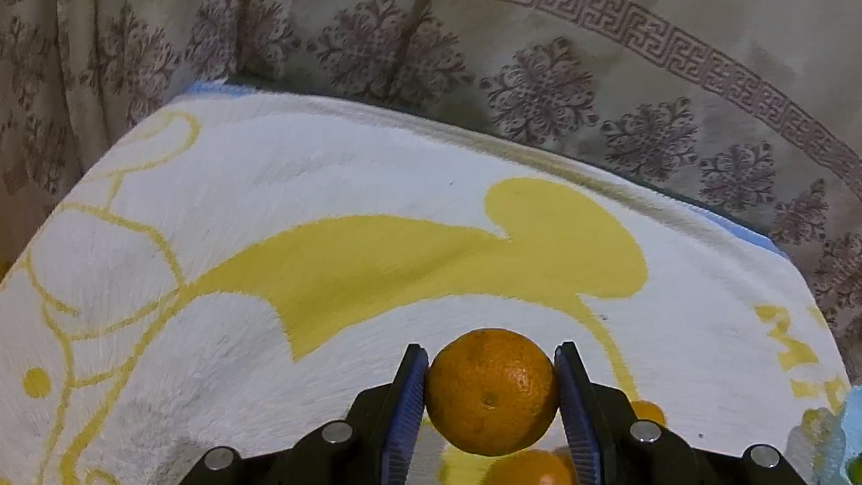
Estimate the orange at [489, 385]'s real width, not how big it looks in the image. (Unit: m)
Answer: 0.037m
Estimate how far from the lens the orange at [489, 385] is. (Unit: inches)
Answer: 4.1in
